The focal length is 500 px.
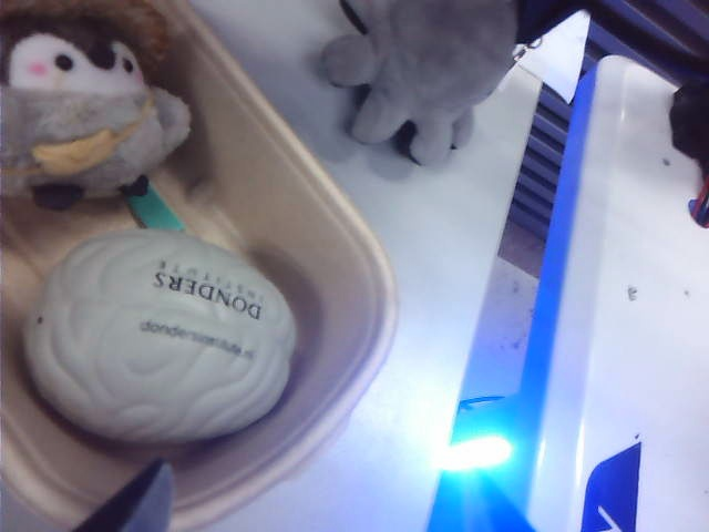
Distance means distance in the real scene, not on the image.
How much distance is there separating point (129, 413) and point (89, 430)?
0.014 m

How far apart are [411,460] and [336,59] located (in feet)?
0.552

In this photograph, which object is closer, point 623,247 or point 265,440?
point 265,440

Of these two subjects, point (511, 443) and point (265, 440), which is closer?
point (265, 440)

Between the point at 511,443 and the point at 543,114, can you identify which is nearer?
the point at 511,443

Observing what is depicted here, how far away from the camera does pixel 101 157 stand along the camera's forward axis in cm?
14.6

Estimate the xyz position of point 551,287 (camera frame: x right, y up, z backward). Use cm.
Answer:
(9.4, -1.0, -25.4)

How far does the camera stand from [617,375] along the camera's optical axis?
24.1 centimetres

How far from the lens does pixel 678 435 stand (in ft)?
0.789

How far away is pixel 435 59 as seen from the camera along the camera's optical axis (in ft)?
0.665

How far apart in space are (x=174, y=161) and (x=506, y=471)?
18.1 centimetres

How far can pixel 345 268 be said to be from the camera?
17.0cm

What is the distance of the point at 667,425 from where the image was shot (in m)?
0.240

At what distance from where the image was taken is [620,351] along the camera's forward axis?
246mm

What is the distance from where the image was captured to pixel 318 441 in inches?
5.31

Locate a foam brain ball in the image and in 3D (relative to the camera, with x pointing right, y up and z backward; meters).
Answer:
(161, 327), at (-0.051, -0.015, -0.128)

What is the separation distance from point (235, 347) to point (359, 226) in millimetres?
56

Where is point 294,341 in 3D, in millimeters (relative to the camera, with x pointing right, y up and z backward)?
(-23, -25, -166)

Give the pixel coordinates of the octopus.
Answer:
[427, 67]
